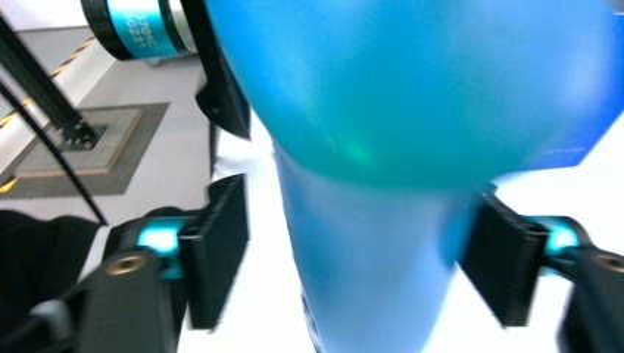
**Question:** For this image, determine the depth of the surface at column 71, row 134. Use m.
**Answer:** 1.427m

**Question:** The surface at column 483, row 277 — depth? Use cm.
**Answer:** 7.8cm

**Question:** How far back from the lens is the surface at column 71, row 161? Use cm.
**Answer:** 138.3cm

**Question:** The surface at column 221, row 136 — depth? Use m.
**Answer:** 0.407m

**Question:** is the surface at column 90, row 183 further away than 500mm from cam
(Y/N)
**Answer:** Y

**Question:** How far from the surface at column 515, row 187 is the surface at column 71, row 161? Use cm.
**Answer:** 164.5cm

